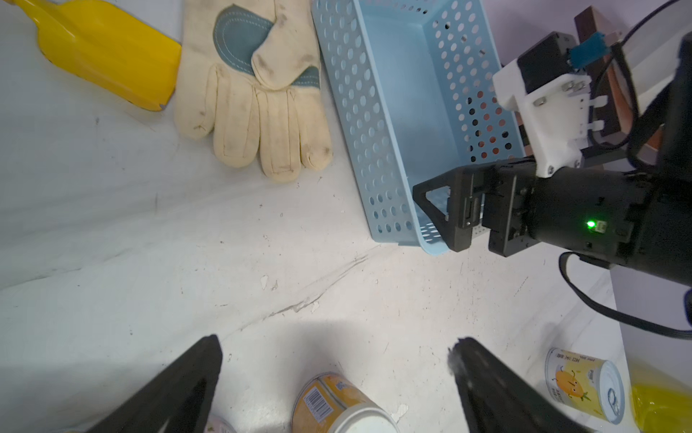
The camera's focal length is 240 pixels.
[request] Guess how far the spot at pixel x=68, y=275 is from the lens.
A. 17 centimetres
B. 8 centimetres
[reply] A
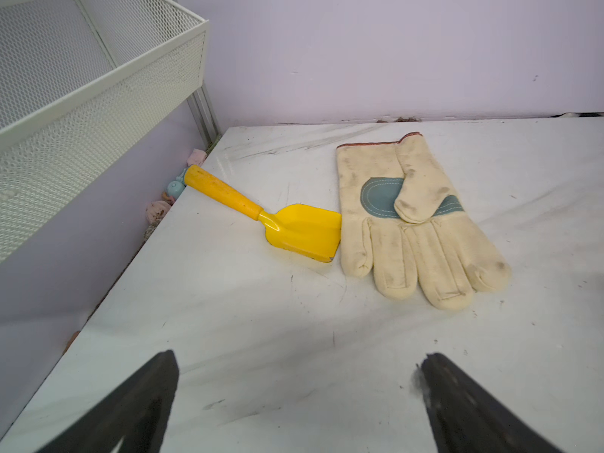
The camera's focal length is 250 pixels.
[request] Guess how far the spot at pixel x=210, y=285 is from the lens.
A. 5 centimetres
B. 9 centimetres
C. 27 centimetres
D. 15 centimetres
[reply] C
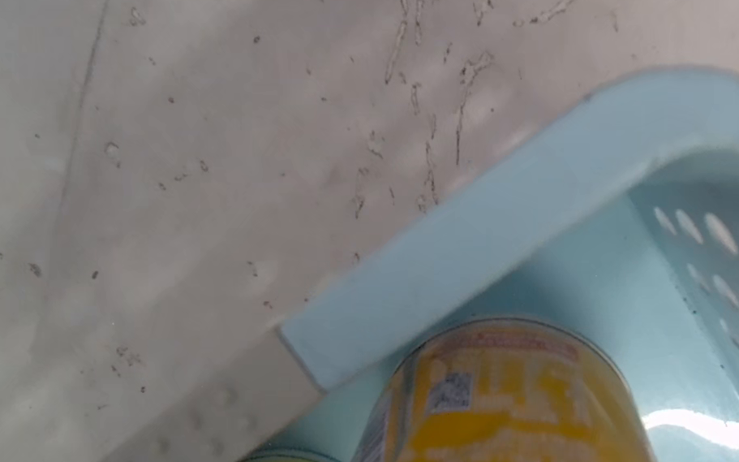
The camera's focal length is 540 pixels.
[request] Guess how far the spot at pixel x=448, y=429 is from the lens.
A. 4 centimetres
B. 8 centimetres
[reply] B
